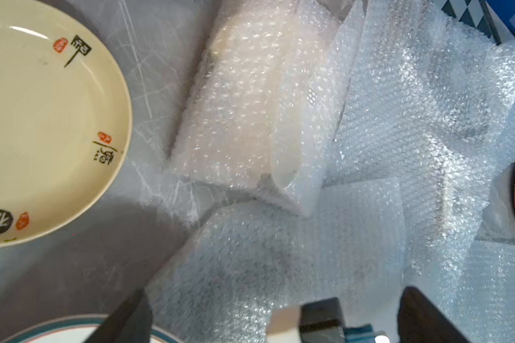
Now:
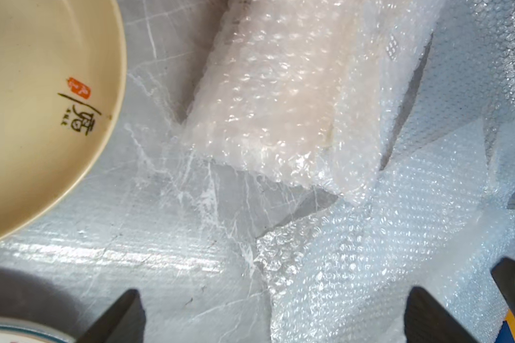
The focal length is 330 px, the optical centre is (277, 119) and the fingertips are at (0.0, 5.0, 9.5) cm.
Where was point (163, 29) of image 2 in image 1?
[155, 100]
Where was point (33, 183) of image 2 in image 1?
[75, 195]
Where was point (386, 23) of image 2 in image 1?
[303, 82]
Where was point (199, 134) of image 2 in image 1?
[178, 161]
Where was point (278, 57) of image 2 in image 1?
[226, 107]
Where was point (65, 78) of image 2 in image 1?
[96, 132]
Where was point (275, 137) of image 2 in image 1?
[227, 157]
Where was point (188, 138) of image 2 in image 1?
[172, 165]
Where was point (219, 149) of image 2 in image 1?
[191, 169]
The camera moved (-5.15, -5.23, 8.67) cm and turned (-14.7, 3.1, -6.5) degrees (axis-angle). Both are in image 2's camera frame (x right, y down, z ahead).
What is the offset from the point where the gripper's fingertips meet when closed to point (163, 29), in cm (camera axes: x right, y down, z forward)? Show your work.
In image 1: (155, 100)
Lens distortion: small, but non-square pixels can throw off triangulation
Depth by eye ≈ 17.2 cm
Right of the camera ≈ -5.9 cm
Down from the camera ≈ -4.4 cm
Offset = (right, down, depth) − fingertips = (-5.9, -4.4, 17.2) − (0.0, 5.0, 9.5) = (-5.9, -9.4, 7.7) cm
If I closed now, would that point be between the fingertips? no
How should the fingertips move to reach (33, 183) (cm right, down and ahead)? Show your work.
In image 1: (75, 195)
Lens distortion: small
Without the rotation = (75, 195) rotated by (14.7, -3.1, 6.5) degrees = (51, 86)
Disparity in y = 86 − 183 = -97 px
Pixels from centre = 86 − 119 = -33 px
Depth = (focal length × move down − pixels from centre × move ahead) / disparity = (330 × (-5.23) − (-33) × 8.67) / (-97) = (-1725.9 − (-286.11)) / (-97) = -1439.79 / (-97) = 14.8 cm
Right of the camera ≈ -11.0 cm
Down from the camera ≈ 2.7 cm
Offset = (right, down, depth) − fingertips = (-11.0, 2.7, 14.8) − (0.0, 5.0, 9.5) = (-11.0, -2.3, 5.3) cm
If I closed now, would that point be between the fingertips? no
